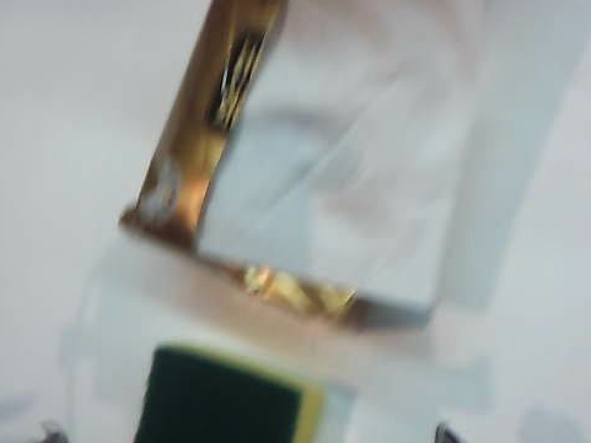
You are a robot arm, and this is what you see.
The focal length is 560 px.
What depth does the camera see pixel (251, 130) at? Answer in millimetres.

200

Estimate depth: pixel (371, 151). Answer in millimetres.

190

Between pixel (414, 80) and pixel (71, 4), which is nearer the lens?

pixel (414, 80)

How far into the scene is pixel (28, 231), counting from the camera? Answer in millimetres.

321

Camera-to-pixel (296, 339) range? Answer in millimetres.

249

